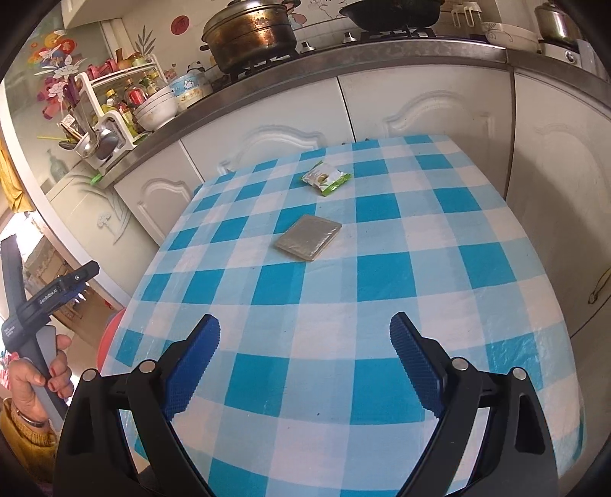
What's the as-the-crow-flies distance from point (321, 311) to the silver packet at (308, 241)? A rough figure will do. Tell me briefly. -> Point (321, 311) and the silver packet at (308, 241) are 9 centimetres apart.
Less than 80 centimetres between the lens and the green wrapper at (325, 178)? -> yes
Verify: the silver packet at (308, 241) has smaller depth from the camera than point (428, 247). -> no
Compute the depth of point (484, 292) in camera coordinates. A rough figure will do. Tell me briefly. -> The depth of point (484, 292) is 17 centimetres.
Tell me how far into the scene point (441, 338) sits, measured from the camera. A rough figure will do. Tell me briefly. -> The camera depth at point (441, 338) is 16 centimetres.
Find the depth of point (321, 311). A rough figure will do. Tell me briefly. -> Point (321, 311) sits 22 centimetres from the camera.
